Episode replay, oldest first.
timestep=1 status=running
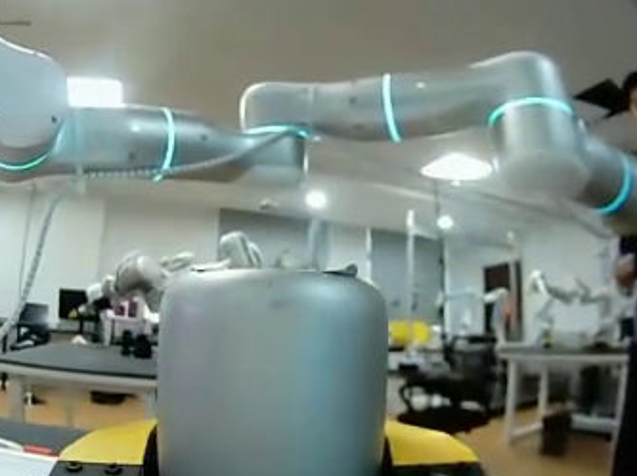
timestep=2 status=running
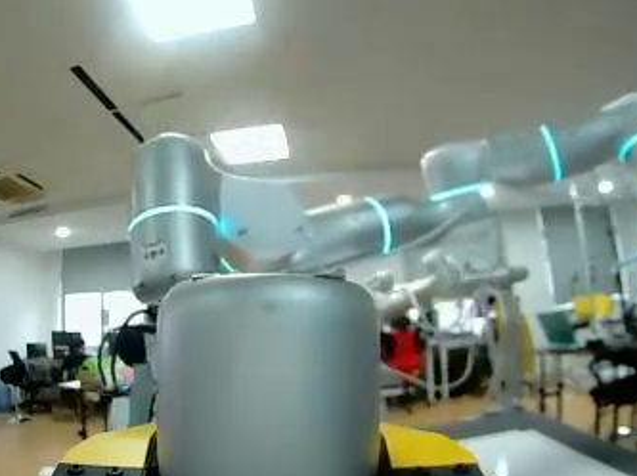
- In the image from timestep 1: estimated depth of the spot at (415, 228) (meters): 5.24
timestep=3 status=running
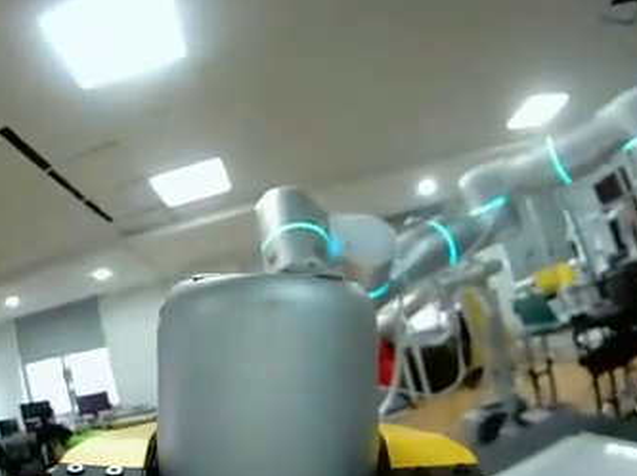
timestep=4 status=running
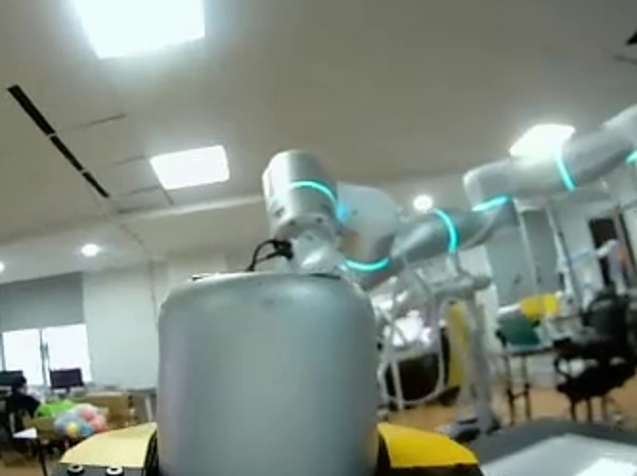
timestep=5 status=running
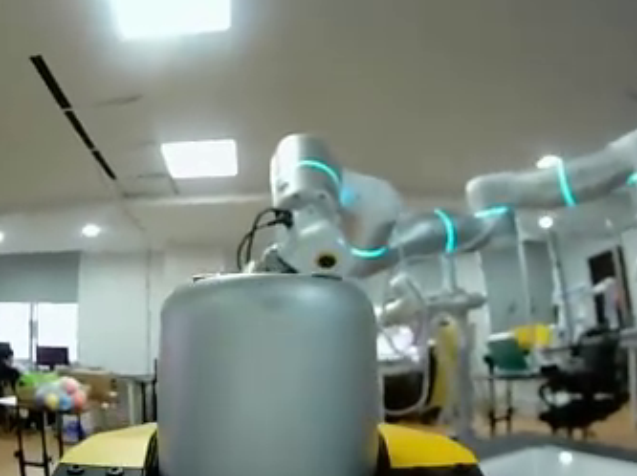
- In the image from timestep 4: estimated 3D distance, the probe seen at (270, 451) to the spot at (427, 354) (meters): 4.86
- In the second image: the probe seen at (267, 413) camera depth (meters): 0.07
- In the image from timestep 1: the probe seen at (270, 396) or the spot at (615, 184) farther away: spot at (615, 184)
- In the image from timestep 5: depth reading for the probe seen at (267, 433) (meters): 0.07
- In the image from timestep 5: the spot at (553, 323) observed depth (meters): 4.64
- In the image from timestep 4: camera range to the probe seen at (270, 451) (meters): 0.07
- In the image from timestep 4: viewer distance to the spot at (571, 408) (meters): 1.83
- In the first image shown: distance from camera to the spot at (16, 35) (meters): 1.86
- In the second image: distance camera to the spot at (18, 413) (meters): 3.50
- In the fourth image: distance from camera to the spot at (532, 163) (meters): 0.72
